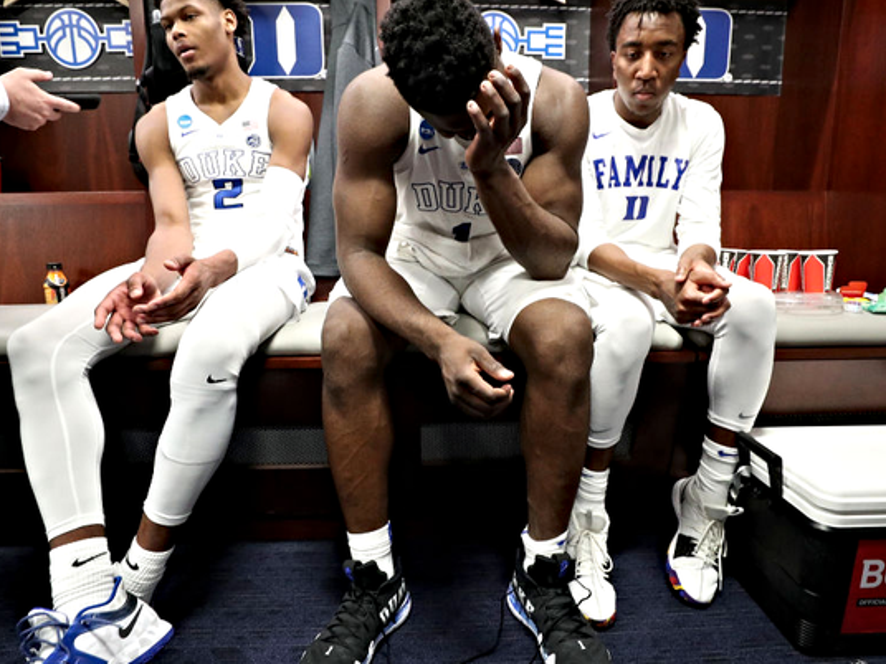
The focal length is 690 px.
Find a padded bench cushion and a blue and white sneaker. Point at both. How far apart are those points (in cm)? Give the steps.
Padded bench cushion: at (306, 336), depth ≈ 157.3 cm
Blue and white sneaker: at (696, 545), depth ≈ 157.4 cm
Gap across the image ≈ 100.4 cm
Depth gap = 157.4 − 157.3 = 0.1 cm
Distance = √(gap across the image² + depth gap²) = √(100.4² + 0.1²) = 100.4 cm
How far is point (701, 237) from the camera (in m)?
1.730
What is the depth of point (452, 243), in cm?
157.1
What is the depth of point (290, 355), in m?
1.556
